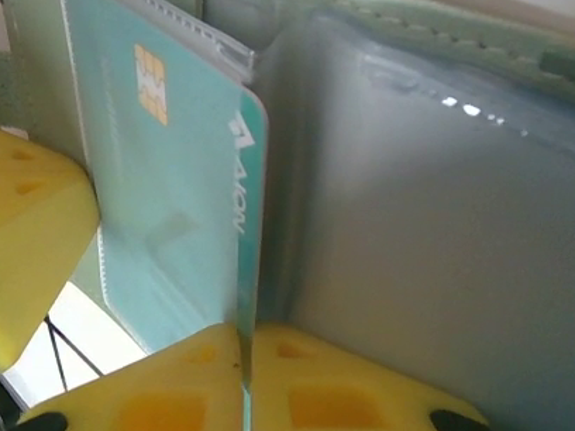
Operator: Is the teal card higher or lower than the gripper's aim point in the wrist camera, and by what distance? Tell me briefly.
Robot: Just 3.7 cm up.
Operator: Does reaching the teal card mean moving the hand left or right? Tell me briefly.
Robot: Left, judging by the image.
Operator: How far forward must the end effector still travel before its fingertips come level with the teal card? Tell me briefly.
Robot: Close to 0.9 cm.
